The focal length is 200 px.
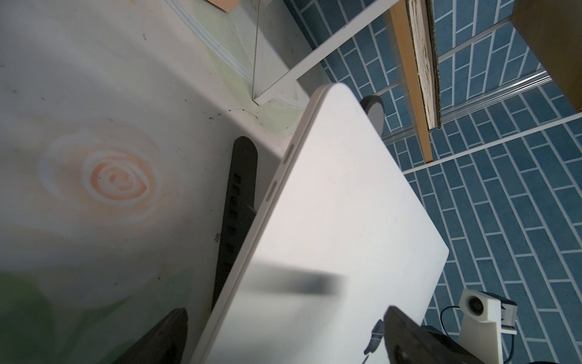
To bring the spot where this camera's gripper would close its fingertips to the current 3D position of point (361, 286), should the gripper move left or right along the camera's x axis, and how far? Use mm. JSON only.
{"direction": "right", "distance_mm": 48}

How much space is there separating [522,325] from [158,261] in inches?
33.58

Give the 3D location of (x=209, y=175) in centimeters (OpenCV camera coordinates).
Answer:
(-6.3, -1.3, 17.0)

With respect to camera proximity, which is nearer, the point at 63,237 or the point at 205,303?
the point at 63,237

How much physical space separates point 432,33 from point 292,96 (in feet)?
0.634

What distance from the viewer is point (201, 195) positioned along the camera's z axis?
0.159 metres

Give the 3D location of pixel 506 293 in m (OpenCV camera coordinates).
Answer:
(0.611, 0.257, 0.558)

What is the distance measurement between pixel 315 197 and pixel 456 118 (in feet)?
2.980

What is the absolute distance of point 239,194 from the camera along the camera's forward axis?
0.592 feet

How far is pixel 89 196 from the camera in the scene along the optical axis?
0.107 metres

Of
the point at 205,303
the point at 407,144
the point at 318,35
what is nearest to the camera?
the point at 205,303

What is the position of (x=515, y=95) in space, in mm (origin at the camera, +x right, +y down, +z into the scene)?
(723, -289, 641)

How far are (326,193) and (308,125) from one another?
28 millimetres

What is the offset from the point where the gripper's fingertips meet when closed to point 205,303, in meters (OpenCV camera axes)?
(-0.055, 0.021, 0.045)

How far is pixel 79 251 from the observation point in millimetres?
99

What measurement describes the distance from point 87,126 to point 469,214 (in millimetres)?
884

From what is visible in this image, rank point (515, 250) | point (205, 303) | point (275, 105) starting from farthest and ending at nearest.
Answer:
point (515, 250) > point (275, 105) > point (205, 303)

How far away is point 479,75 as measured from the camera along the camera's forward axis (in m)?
0.630

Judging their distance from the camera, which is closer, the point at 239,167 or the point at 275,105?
the point at 239,167

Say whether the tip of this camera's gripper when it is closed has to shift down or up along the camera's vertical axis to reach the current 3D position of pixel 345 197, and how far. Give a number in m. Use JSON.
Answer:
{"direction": "up", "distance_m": 0.048}

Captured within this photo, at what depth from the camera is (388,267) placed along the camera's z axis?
149 millimetres

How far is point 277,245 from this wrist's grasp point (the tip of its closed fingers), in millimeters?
37

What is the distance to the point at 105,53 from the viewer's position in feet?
0.427

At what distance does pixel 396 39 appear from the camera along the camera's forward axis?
0.189 m

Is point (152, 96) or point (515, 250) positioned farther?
point (515, 250)

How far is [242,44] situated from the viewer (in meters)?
0.259

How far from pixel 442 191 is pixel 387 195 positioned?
749 mm
